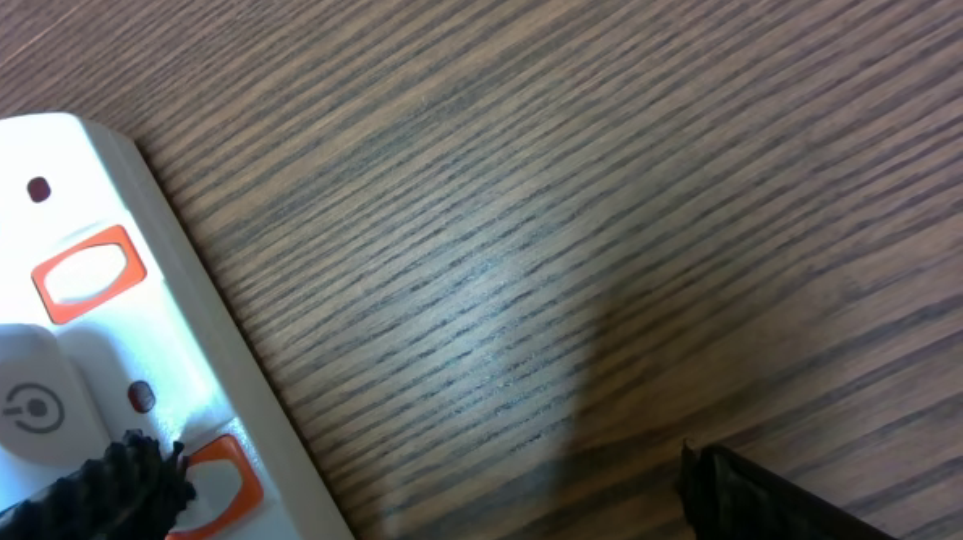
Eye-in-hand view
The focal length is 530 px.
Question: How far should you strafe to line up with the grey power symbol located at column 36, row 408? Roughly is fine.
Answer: Left: 3 inches.

